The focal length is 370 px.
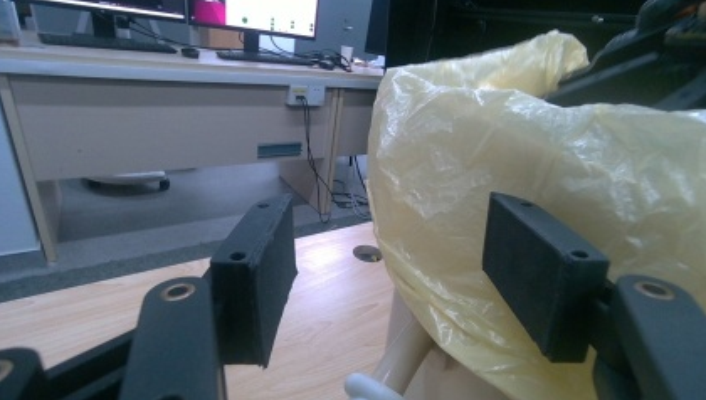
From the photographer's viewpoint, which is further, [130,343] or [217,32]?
[217,32]

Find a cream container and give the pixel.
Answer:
[400,358]

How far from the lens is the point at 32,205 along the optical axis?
121.0cm

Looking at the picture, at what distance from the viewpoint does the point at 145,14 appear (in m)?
1.465

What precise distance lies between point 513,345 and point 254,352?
0.228 feet

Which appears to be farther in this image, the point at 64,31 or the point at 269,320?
the point at 64,31

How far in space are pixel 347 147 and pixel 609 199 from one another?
1740 mm

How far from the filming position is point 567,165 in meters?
0.092

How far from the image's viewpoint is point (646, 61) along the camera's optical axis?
0.500ft

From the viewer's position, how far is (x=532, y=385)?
3.73 inches

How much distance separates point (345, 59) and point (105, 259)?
1.413m

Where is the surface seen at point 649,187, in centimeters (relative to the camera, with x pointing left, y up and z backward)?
(-6.9, 0.3, -8.4)

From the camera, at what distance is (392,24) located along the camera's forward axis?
138.5 centimetres

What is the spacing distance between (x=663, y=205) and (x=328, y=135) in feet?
5.503

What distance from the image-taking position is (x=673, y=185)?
8.3 centimetres

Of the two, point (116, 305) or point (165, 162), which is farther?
point (165, 162)

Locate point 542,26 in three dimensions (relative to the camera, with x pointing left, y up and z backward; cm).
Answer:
(-59.8, 55.0, -114.4)

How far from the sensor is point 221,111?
141.1 cm
